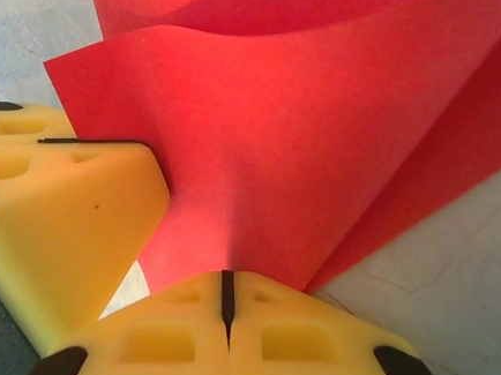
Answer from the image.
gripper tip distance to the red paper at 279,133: 4.1 centimetres
